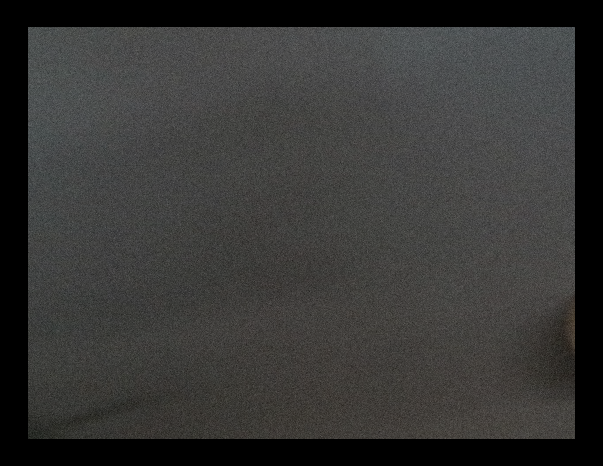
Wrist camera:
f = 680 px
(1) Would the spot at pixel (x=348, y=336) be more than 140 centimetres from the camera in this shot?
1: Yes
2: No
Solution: 2
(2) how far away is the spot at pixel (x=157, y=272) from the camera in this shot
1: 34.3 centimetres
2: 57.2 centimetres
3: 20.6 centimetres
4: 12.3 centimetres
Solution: 2
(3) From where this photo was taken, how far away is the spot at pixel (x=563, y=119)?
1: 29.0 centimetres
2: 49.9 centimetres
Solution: 2
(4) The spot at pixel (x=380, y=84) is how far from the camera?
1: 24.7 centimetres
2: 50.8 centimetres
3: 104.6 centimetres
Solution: 2
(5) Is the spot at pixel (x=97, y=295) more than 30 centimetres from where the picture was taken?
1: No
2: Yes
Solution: 2
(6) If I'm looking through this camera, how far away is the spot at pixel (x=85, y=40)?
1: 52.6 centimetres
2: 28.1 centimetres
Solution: 1
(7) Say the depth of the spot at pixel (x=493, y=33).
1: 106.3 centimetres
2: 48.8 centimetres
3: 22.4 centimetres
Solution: 2
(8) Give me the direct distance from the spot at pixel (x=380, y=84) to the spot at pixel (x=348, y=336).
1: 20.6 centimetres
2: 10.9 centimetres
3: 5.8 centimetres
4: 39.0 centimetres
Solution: 1
